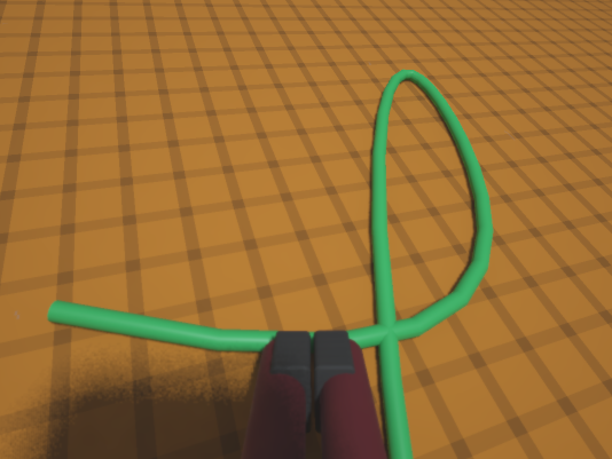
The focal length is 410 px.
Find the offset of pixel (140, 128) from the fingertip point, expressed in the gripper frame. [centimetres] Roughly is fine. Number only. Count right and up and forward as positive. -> (-7, +6, +7)
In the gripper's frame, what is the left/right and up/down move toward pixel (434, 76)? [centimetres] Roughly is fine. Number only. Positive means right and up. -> (+7, +8)
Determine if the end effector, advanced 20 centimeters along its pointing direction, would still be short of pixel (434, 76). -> No.
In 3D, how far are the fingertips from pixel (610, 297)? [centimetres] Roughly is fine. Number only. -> 11
